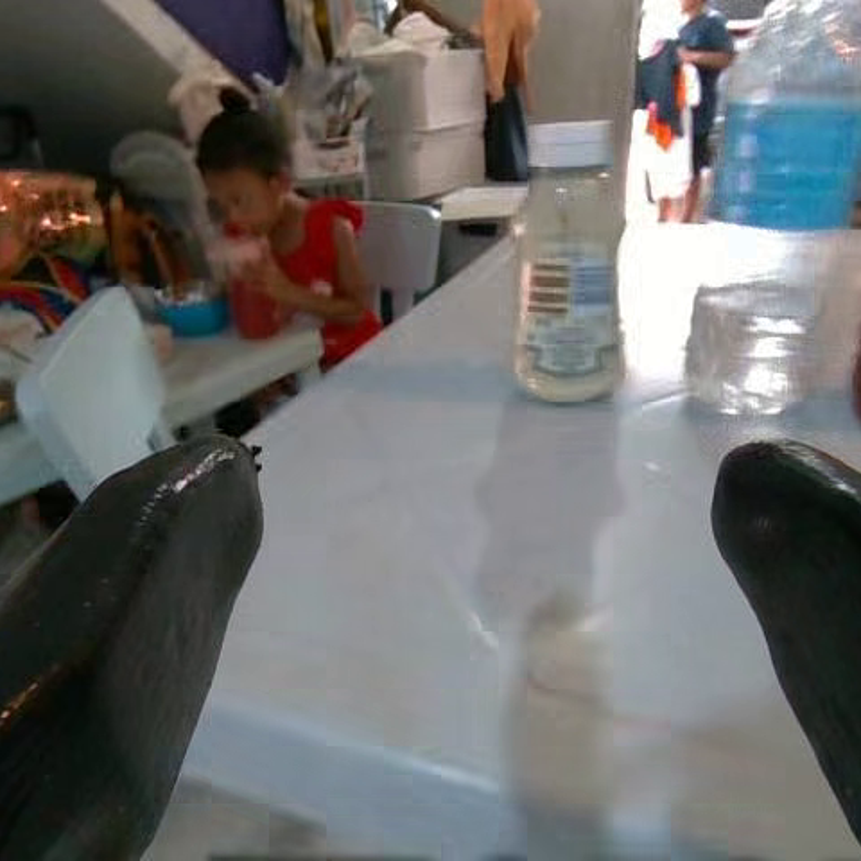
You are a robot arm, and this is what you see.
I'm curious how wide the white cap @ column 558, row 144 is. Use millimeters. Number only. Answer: 20
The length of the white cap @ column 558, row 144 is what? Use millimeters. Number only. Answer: 39
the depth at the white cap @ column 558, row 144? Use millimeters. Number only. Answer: 340
